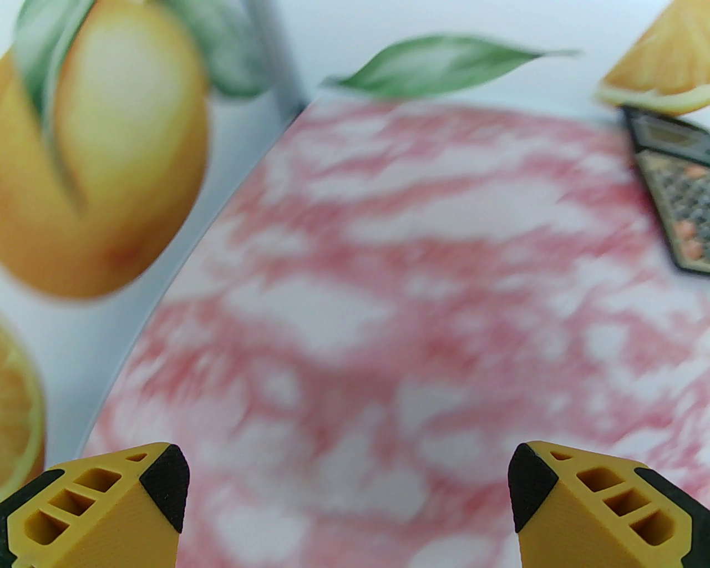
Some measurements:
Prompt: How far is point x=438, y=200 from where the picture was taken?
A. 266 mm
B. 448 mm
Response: A

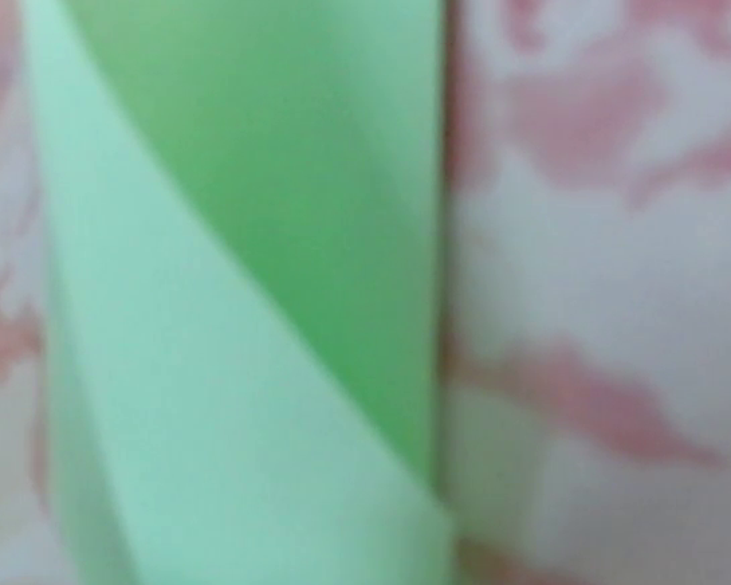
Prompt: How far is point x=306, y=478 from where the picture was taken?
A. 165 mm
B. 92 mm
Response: B

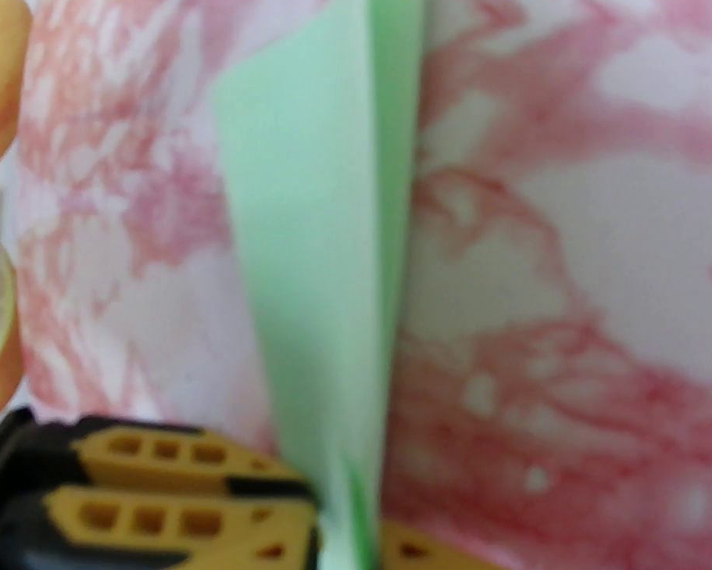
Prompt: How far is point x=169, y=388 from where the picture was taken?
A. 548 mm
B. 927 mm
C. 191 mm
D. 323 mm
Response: C

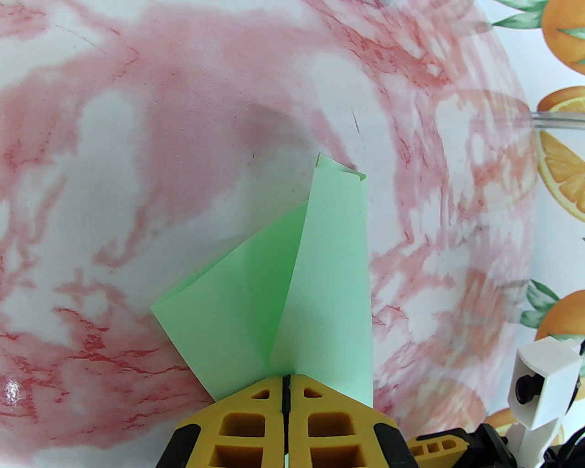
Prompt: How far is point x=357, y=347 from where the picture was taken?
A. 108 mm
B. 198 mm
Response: A

